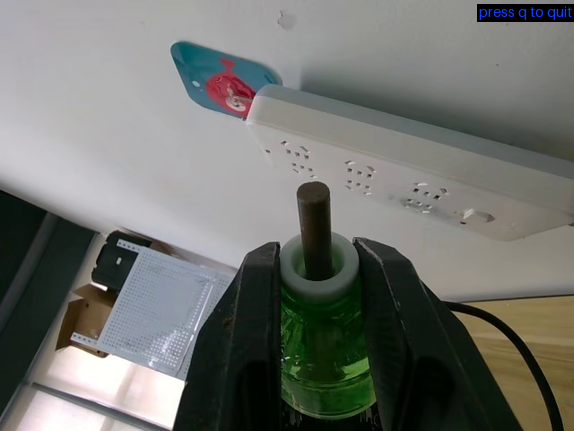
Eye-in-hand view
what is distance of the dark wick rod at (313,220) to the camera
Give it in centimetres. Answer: It's 8.1 centimetres away.
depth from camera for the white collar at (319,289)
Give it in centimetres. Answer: I'd say 8.4 centimetres.
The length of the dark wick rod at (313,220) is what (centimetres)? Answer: Probably 2.5 centimetres.
